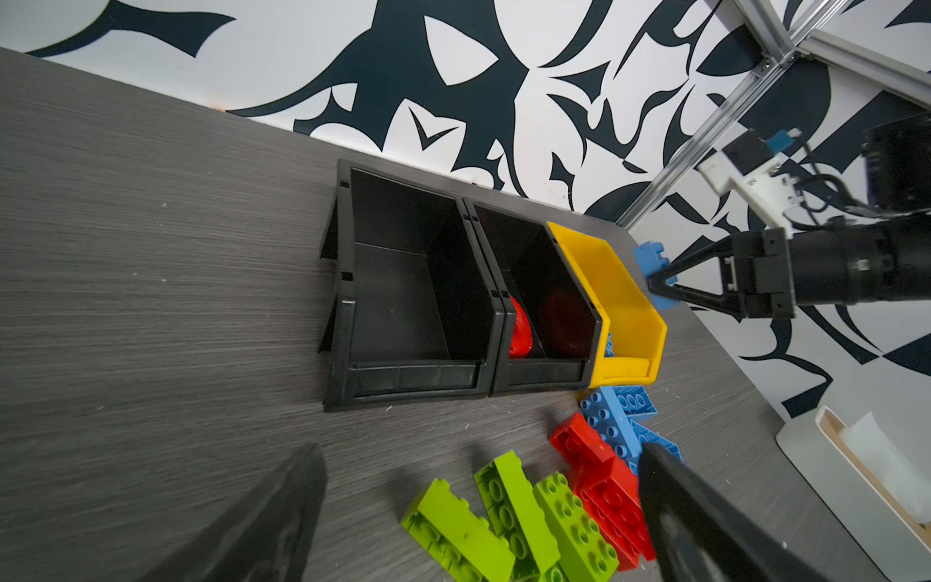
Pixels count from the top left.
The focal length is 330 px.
<question>Name the object, the blue studded rectangular plastic brick seen at (x=602, y=411) or the bright yellow plastic bin seen at (x=632, y=320), that is farther from the gripper's fingertips.</question>
<answer>bright yellow plastic bin</answer>
<question>Quick one: in the image, is the bright yellow plastic bin seen at (x=632, y=320) right of the black bin seen at (x=412, y=334) or left of it?</question>
<answer>right</answer>
